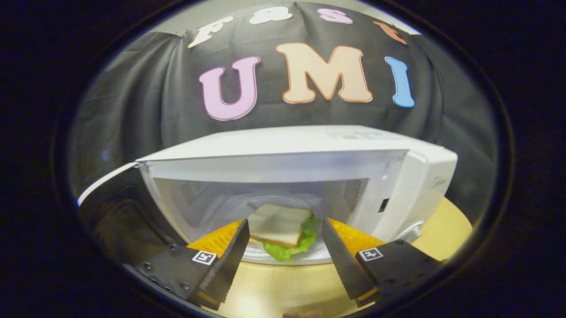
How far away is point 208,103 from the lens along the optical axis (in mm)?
484

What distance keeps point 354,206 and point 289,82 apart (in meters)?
0.500

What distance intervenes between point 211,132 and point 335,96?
52.2 centimetres

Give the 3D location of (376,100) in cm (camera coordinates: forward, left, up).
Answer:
(45.3, -39.1, 29.4)

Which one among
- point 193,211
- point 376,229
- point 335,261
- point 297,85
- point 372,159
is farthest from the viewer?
point 297,85

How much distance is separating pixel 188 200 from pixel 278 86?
0.494 metres

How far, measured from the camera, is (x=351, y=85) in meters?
0.443

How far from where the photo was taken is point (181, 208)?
19.0cm

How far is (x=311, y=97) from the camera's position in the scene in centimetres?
47.2

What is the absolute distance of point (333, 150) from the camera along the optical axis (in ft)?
0.371

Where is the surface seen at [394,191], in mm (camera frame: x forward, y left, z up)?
(118, -120, -37)

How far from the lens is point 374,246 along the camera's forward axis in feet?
0.241

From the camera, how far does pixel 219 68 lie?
43.4 centimetres

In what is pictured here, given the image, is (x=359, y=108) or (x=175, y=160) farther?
(x=359, y=108)

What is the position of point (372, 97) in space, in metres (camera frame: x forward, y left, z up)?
(0.451, -0.370, 0.303)

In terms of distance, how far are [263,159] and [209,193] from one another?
254mm

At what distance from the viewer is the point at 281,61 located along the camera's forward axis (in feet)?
1.386

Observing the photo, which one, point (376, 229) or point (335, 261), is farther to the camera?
point (376, 229)

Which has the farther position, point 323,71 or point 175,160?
point 323,71

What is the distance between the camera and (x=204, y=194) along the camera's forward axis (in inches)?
10.98

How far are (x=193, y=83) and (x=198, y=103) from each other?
0.379ft

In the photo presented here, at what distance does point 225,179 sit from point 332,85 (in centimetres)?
53.6

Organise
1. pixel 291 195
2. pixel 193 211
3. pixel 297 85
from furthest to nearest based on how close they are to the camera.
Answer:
pixel 297 85
pixel 291 195
pixel 193 211
